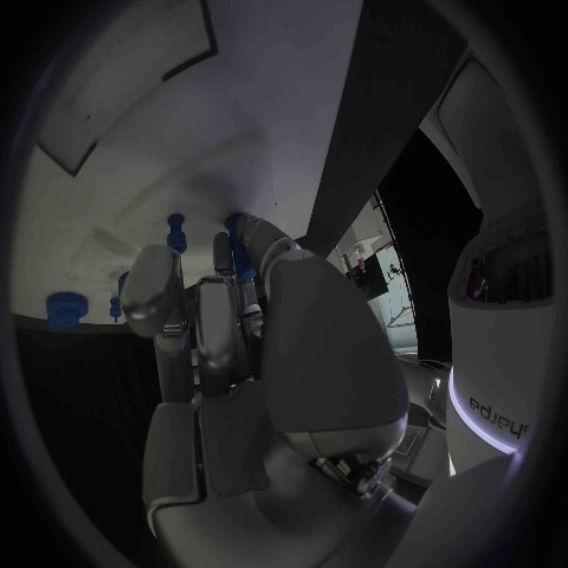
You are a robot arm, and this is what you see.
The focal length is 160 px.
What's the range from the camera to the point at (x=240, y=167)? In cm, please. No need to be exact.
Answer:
8
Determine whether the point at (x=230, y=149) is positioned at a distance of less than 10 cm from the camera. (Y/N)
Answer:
Y
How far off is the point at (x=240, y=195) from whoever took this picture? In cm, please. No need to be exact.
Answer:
11
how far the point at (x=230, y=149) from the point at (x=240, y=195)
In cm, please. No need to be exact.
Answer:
4
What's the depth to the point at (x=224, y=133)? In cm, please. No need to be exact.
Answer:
6
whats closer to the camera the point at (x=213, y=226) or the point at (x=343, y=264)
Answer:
point at (x=213, y=226)
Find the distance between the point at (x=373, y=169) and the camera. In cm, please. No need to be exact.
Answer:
14
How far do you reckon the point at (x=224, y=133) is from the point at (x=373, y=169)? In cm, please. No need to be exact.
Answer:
16
